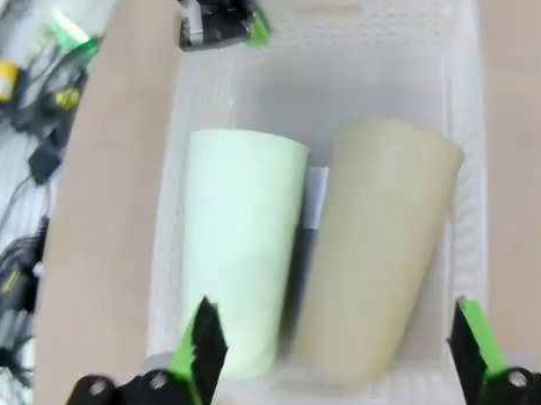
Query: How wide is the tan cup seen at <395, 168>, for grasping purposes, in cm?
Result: Looks like 6.8 centimeters.
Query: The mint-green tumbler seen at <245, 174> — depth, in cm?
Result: It's 24.4 centimeters away.
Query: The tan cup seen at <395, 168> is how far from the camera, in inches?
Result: The tan cup seen at <395, 168> sits about 9.1 inches away.
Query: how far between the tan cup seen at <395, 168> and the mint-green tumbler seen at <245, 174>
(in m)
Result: My estimate is 0.087 meters.
